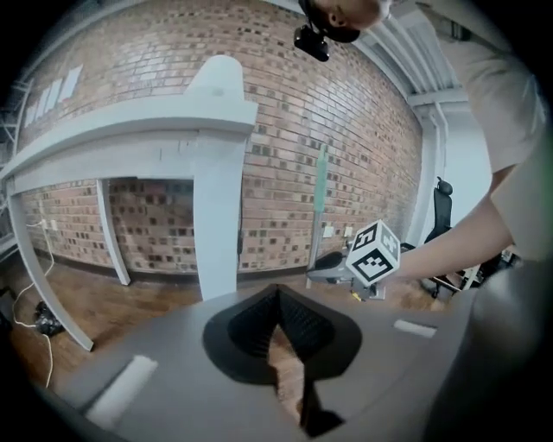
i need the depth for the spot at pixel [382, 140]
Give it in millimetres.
982 millimeters.

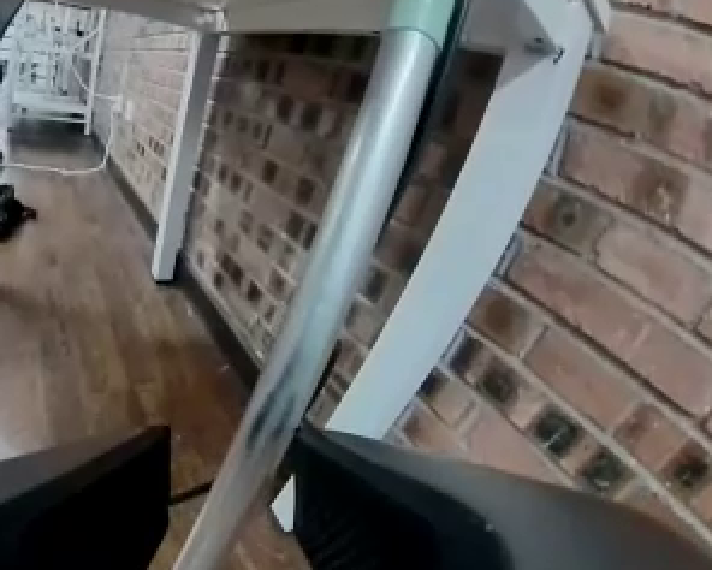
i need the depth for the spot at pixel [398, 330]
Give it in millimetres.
388 millimeters.

